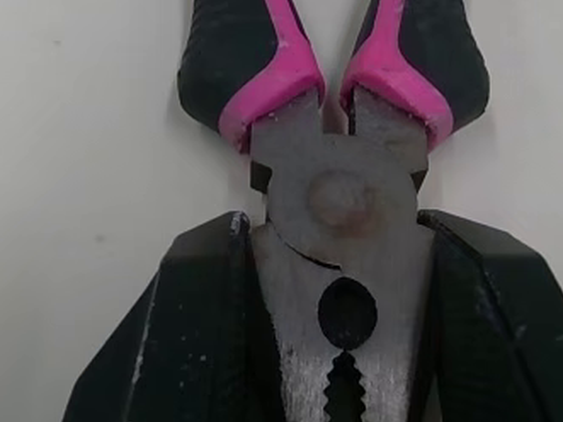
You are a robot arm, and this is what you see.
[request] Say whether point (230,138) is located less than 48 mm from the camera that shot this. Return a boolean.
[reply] False
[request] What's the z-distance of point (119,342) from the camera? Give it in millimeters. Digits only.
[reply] 68
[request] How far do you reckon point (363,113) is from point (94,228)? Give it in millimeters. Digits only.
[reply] 46
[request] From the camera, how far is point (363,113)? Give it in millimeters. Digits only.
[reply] 106
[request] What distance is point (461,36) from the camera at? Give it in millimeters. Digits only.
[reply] 111
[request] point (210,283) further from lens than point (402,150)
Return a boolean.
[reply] False
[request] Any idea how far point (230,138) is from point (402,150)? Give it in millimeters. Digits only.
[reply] 27
